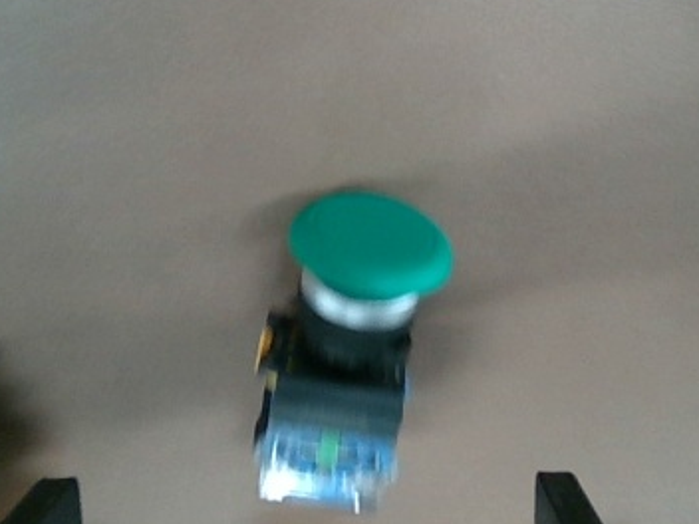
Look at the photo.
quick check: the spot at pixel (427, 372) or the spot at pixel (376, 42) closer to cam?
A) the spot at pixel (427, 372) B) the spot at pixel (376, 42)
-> B)
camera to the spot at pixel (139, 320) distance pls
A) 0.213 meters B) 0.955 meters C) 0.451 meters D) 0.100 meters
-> A)
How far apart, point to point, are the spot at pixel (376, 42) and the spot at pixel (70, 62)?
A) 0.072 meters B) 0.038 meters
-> A)
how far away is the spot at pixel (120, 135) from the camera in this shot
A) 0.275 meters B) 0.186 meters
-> B)
